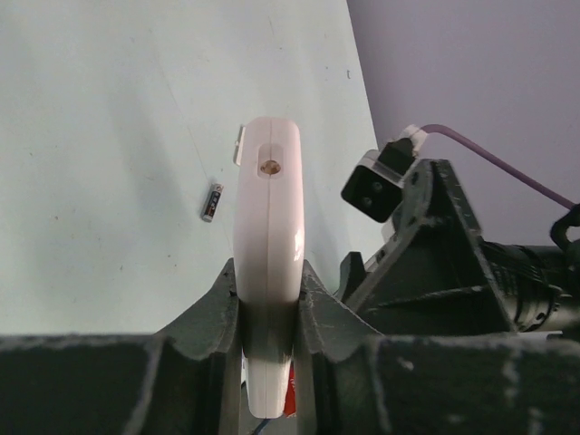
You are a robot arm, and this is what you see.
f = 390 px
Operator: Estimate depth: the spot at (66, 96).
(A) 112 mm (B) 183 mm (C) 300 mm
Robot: C
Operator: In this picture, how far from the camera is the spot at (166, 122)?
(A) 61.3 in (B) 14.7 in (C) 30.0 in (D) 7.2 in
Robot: B
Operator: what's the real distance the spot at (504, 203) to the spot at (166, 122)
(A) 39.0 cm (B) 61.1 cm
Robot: B
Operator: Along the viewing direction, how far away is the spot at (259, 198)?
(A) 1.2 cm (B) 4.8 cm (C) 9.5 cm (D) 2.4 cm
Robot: C
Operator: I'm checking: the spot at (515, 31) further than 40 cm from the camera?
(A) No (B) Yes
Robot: B
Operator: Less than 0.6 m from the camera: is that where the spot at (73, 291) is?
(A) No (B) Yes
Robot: B
